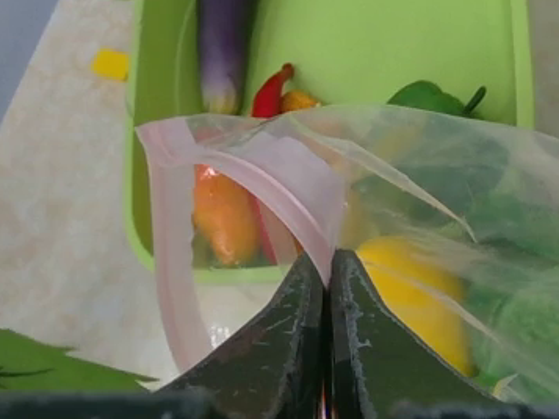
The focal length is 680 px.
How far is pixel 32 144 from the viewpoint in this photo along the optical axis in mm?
674

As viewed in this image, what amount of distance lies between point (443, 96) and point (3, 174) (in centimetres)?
47.4

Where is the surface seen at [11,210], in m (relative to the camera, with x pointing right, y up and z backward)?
(-0.249, 0.000, -0.663)

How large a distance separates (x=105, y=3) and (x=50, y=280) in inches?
10.65

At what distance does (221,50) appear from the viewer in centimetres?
52.3

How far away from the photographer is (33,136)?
675mm

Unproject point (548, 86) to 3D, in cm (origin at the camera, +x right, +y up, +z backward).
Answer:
(16.9, 7.7, -40.8)

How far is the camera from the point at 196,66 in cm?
54.1

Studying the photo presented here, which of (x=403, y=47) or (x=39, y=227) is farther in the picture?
(x=39, y=227)

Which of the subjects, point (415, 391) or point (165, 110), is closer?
point (415, 391)

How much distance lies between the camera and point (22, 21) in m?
0.752

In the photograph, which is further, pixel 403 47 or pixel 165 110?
pixel 165 110

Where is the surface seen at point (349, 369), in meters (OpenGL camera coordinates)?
(0.009, -0.020, -0.087)

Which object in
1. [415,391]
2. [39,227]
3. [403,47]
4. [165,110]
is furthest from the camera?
[39,227]

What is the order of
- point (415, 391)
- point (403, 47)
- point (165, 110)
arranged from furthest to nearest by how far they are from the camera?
1. point (165, 110)
2. point (403, 47)
3. point (415, 391)

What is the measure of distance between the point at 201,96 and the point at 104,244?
15.2 cm

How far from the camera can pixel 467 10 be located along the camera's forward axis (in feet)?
1.467

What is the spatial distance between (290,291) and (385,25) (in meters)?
0.399

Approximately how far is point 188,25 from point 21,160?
9.49 inches

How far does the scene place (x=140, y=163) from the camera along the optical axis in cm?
47.8

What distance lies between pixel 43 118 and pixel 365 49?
13.70 inches

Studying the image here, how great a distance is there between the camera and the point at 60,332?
58.7cm

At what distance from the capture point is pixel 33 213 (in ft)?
2.117
